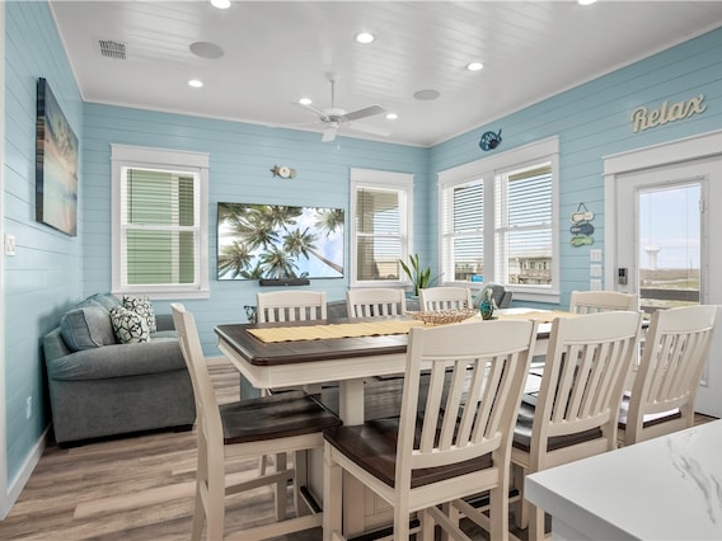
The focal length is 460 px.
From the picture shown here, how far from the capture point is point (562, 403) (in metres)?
1.62

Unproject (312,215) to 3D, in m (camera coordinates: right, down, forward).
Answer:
(-0.65, -0.74, 6.19)

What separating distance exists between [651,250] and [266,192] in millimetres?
4282

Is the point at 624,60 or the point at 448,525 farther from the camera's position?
the point at 624,60

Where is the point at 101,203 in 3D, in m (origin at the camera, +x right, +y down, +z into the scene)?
(-2.88, -0.74, 5.13)

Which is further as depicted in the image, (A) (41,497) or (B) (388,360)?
(A) (41,497)

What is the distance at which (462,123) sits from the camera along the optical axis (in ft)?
19.5

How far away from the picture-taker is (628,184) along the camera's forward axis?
4185 millimetres

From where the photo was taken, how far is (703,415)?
365cm

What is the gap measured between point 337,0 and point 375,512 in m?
3.16

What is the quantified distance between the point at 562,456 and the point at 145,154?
525cm

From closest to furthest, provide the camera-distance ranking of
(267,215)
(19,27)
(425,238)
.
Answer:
(19,27) → (267,215) → (425,238)

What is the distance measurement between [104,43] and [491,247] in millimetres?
4547

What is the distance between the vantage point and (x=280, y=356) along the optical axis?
159 cm

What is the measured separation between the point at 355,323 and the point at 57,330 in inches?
86.2

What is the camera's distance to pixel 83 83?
463cm

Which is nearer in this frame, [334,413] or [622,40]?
[334,413]

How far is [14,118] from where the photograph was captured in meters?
2.42

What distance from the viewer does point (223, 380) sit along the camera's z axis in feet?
15.2

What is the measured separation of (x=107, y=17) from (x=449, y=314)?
10.8 ft

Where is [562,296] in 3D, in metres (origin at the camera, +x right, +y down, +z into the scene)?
(2.10, 0.27, 4.83)

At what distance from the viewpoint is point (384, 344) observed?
5.92 ft

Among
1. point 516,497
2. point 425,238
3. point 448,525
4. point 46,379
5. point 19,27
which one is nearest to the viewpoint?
point 448,525
